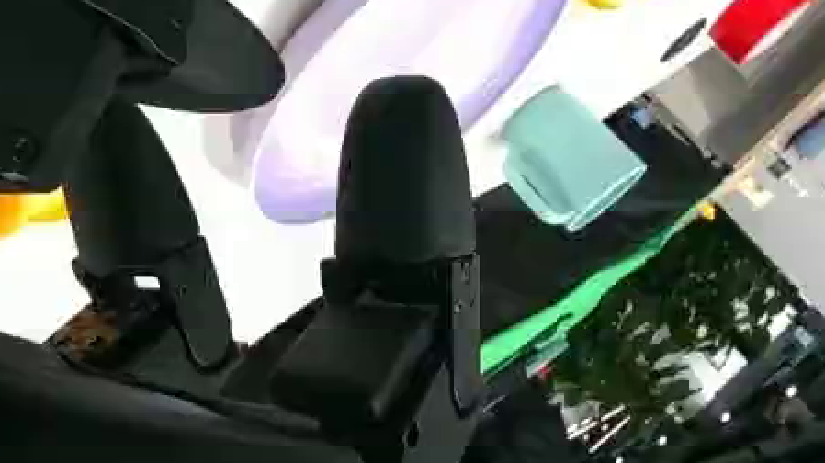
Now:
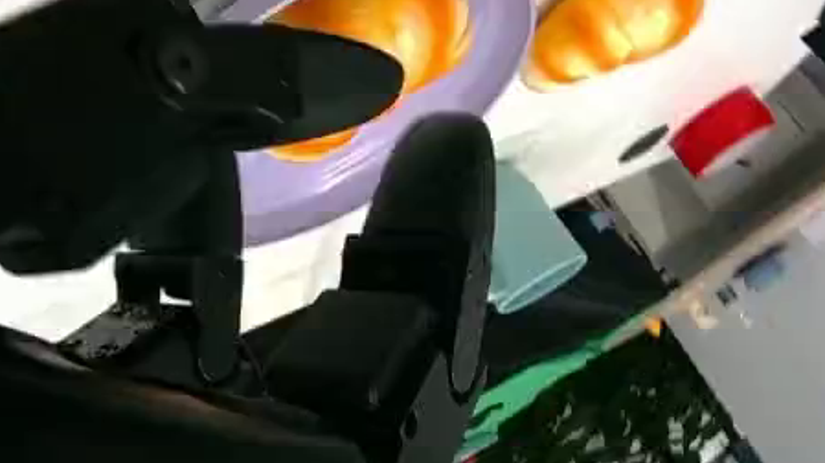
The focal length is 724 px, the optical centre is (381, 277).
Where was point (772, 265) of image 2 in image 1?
[824, 128]
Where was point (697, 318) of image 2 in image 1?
[751, 196]
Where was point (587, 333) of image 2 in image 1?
[644, 233]
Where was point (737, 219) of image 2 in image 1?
[782, 89]
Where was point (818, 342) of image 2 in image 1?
out of view
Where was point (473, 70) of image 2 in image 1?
[522, 16]
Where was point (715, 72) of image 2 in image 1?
out of view
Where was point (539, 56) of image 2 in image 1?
out of view
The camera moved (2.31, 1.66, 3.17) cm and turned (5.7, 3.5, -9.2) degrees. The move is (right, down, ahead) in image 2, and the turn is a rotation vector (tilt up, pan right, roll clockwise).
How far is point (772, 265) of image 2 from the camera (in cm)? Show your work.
Same point in image 1: (824, 128)
Lens distortion: small
Corrected for the turn = (824, 128) rotated by (-5.7, -3.5, 9.2) degrees = (773, 271)
Disparity in y = 271 − 265 = 6 px, too small to triangulate
Depth ≈ 224.9 cm
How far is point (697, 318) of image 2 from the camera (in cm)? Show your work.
Same point in image 1: (751, 196)
Lens distortion: small
Corrected for the turn = (751, 196) rotated by (-5.7, -3.5, 9.2) degrees = (698, 324)
Disparity in y = 324 − 318 = 6 px, too small to triangulate
Depth ≈ 257.8 cm
